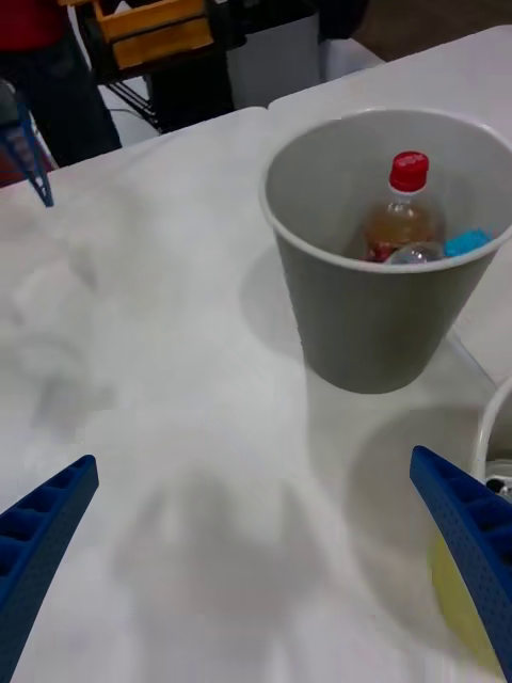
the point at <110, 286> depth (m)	0.622
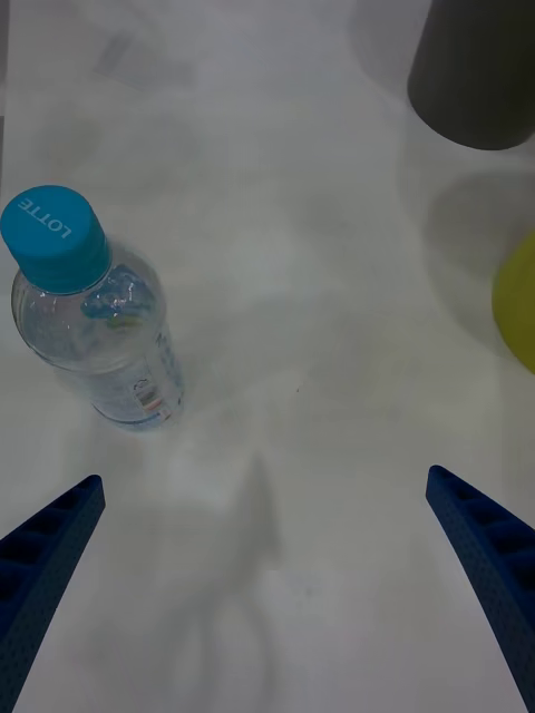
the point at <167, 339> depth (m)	0.234
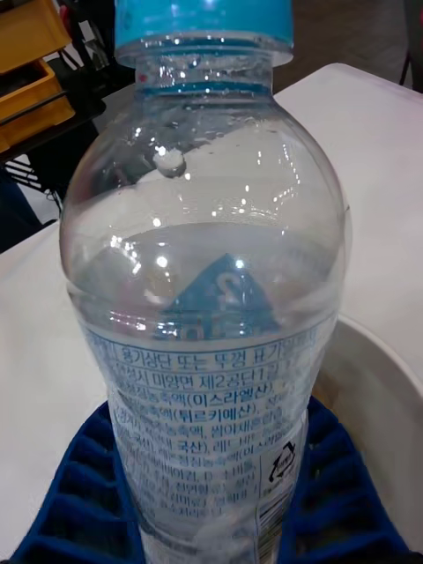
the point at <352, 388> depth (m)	0.286
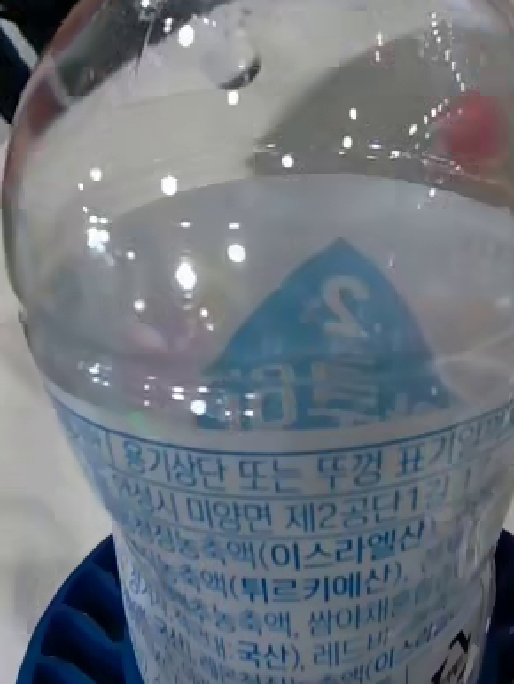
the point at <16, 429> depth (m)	0.636
